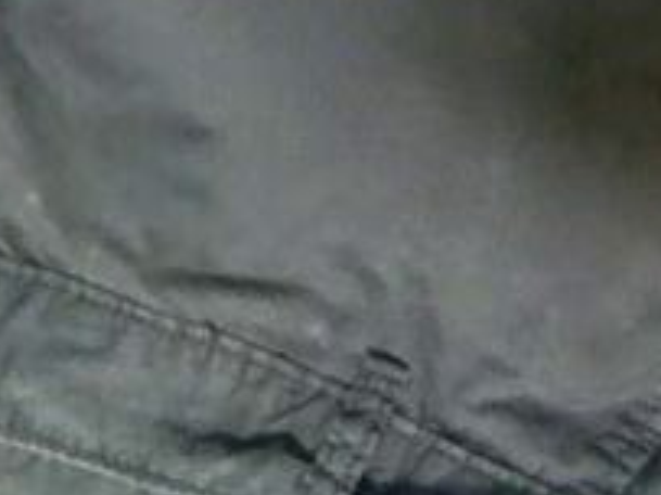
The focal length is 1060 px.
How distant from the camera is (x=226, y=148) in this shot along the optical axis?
0.876 feet

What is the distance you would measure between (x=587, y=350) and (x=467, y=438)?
0.116 feet

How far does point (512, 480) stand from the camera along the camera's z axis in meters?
0.245

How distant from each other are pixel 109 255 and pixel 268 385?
0.159ft

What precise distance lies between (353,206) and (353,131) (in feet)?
0.059

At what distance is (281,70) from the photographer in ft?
0.868

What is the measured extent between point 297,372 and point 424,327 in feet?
0.105

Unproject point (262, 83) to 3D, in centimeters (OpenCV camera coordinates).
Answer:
(-1.4, -3.9, 26.5)

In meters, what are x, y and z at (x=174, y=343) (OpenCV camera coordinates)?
(-0.035, 0.023, 0.264)

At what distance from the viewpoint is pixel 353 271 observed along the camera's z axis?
26.0 centimetres

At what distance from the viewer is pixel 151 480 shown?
0.261 metres

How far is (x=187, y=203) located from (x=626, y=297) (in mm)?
107

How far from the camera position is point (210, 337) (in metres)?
0.263

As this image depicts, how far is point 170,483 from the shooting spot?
0.853 ft

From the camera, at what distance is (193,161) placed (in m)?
0.268

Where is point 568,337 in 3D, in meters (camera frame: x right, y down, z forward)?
(0.056, 0.021, 0.246)

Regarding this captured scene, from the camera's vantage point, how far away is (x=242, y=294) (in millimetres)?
264

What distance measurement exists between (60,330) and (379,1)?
0.354 ft
